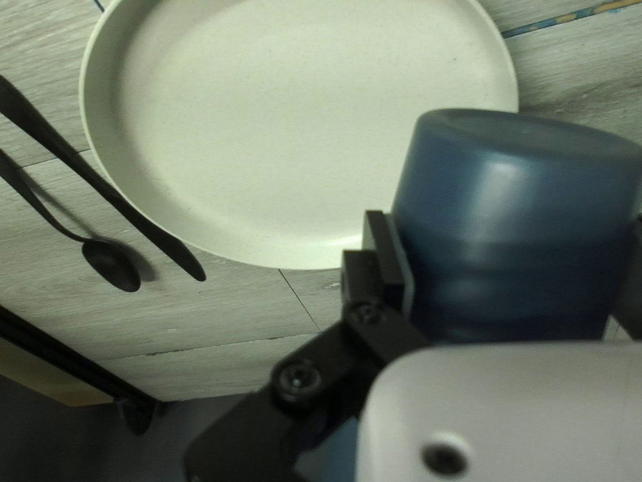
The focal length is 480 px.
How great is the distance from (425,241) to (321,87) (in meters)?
0.172

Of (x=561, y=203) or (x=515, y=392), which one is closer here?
(x=515, y=392)

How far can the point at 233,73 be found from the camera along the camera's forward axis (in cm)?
27.4

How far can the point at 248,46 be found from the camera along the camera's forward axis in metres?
0.261

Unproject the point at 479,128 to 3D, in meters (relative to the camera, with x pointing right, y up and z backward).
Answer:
(0.044, 0.031, -0.133)

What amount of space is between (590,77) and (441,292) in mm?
216

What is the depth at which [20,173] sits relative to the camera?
0.342 m

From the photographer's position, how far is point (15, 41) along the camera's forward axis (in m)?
0.260

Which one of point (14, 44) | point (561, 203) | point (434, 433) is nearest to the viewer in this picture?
point (434, 433)

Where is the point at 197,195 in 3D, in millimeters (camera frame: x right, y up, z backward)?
(-91, 34, -355)

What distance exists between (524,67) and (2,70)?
300 mm

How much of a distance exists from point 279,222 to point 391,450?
1.042 feet

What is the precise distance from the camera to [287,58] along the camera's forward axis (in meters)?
0.266

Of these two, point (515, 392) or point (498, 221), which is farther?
point (498, 221)

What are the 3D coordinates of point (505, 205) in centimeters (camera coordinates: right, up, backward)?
(4.6, 0.9, -12.2)

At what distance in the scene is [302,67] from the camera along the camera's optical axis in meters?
0.271

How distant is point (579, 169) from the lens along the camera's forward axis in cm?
11.8

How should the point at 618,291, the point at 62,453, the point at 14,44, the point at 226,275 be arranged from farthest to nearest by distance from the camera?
the point at 62,453 → the point at 226,275 → the point at 14,44 → the point at 618,291

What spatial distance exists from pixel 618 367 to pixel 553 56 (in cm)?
23.9

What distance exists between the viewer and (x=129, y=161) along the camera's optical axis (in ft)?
1.036

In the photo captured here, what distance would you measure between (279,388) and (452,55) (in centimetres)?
22.6

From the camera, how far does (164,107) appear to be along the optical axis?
291mm

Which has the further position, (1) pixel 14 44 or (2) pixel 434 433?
(1) pixel 14 44
